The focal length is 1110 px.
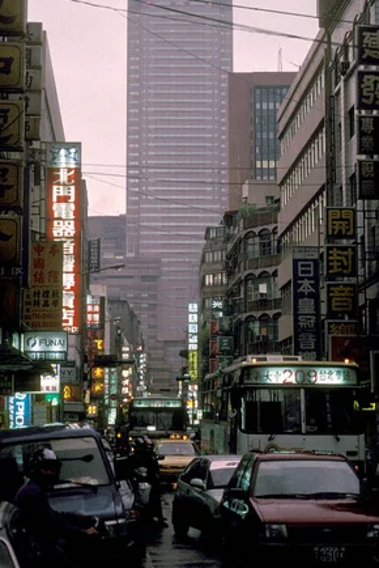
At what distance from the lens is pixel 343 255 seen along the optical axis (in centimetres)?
4391

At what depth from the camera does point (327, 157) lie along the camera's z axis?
56218 mm

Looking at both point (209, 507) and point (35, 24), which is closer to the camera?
point (209, 507)

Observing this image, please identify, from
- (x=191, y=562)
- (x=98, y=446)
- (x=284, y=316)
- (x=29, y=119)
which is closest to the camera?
(x=98, y=446)

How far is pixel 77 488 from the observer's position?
42.1ft

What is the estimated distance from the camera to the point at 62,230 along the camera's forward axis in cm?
4253

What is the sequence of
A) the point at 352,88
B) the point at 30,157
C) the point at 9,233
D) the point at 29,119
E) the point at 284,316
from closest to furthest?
1. the point at 9,233
2. the point at 29,119
3. the point at 30,157
4. the point at 352,88
5. the point at 284,316

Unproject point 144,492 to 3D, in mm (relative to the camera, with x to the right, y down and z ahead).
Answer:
(-933, 4304, 23190)

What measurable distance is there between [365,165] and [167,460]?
1104cm

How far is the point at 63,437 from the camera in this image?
1332 centimetres

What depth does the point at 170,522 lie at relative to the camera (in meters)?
24.7

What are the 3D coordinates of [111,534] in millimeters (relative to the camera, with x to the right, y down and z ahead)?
(-824, 2647, 11888)

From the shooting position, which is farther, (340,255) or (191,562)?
(340,255)

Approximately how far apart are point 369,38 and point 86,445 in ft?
75.7

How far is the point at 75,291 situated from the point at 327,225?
10.8 meters

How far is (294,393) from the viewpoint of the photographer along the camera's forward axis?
23.2 m

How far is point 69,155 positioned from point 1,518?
38065 millimetres

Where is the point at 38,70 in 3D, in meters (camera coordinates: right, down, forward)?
(-4.53, -6.41, 33.18)

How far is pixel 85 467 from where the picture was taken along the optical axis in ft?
43.0

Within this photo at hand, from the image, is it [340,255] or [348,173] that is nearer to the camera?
[340,255]

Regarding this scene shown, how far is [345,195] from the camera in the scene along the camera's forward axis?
2085 inches

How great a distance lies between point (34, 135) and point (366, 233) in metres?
19.7

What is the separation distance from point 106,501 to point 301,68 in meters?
59.8
